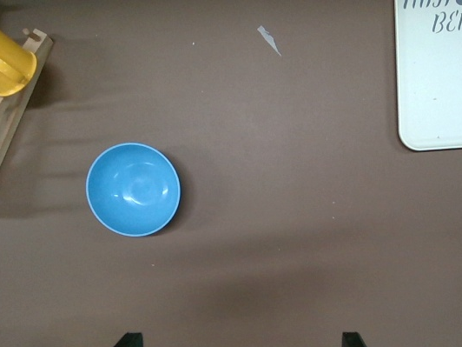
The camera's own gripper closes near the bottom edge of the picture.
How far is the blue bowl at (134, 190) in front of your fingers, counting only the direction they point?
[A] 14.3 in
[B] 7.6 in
A
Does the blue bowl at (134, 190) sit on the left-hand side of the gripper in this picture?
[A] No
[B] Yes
B
